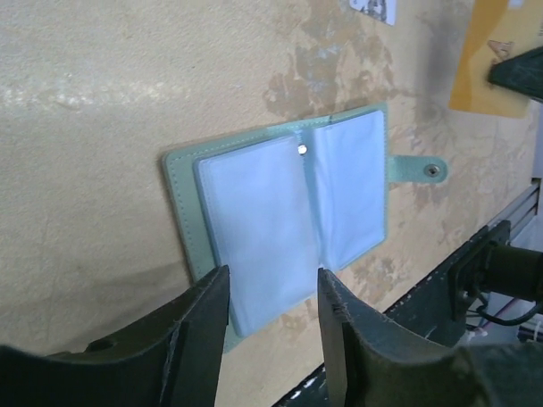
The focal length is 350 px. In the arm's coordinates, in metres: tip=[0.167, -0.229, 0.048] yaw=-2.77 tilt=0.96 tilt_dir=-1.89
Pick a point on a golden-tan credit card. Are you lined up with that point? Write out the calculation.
Golden-tan credit card: at (506, 29)
Where the gripper would land if lowered vertically: (234, 260)
Offset right in the image ≈ 0.194 m
Offset up in the image ≈ 0.141 m
Image right, in the arm's axes = (cos(yaw), sin(yaw)) = (cos(-2.77), sin(-2.77)) = (-0.932, -0.363)
Image up, in the arm's axes = (-sin(yaw), cos(yaw)) = (0.363, -0.932)
Move = offset right · image right + offset up · image up = 0.194 · (-0.932, -0.363) + 0.141 · (0.363, -0.932) = (-0.130, -0.202) m
New position = tip + move = (0.167, -0.229) + (-0.130, -0.202) = (0.037, -0.431) m
Distance to move = √((-0.130)² + (-0.202)²) = 0.240 m
Lined up (within 0.02 m)? 0.240 ≥ 0.02, so no
